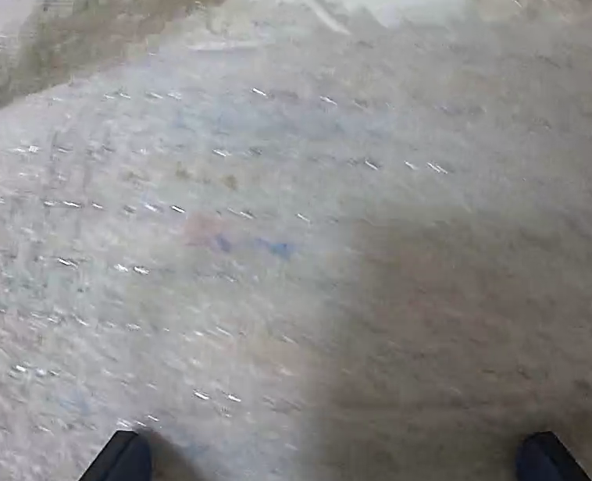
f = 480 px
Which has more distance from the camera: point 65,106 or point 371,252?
point 65,106
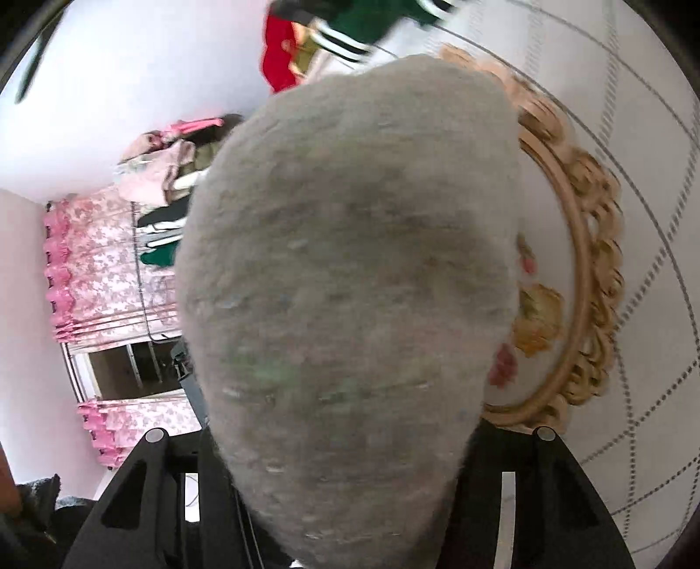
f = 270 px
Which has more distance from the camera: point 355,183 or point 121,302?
point 121,302
